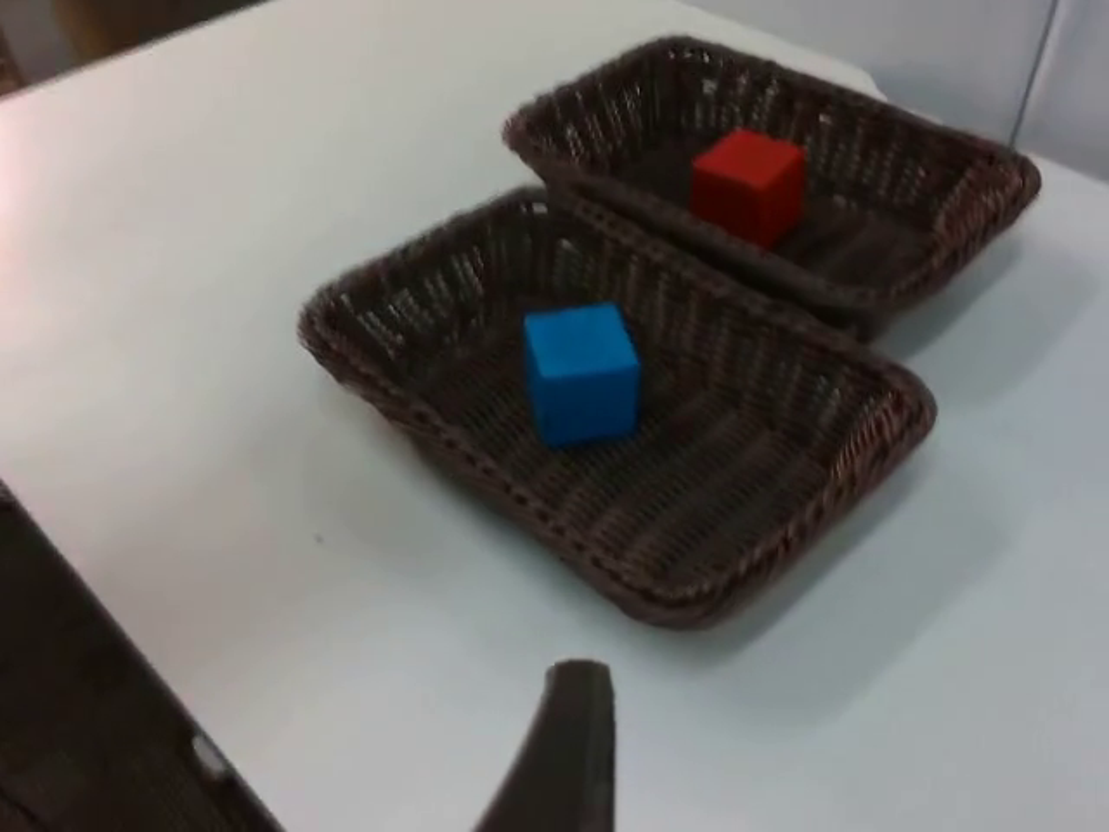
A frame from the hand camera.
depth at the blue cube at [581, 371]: 51.3 cm.
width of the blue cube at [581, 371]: 5.7 cm.
